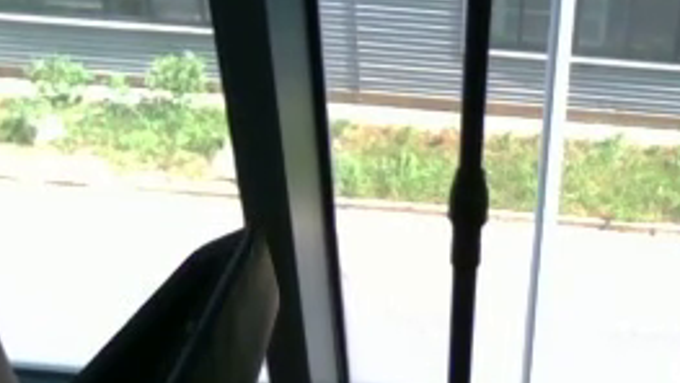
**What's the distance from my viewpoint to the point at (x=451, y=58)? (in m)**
around 1.17 m

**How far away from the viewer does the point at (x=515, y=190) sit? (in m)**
around 1.25 m

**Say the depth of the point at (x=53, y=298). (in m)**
around 1.56 m

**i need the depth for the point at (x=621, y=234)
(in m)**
around 1.24 m

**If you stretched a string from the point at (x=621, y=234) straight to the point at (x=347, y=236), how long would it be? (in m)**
around 0.43 m

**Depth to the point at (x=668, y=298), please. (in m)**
around 1.29 m

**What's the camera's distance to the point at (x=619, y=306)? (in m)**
around 1.32 m

